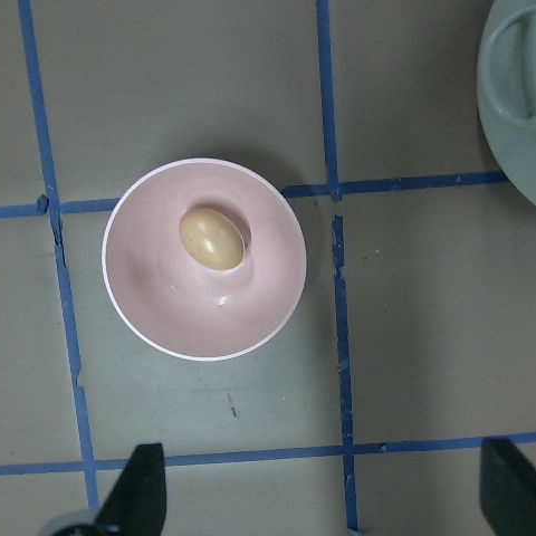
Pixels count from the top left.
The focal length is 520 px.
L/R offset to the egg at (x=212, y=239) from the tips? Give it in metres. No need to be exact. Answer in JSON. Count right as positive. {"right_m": -0.06}
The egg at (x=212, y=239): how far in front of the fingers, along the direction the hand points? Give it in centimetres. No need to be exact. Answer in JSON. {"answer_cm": 25}
